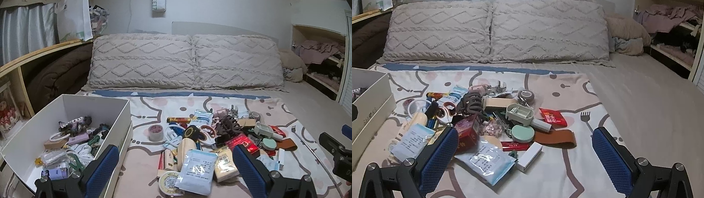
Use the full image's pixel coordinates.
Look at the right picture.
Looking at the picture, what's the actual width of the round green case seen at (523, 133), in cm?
around 4.9 cm
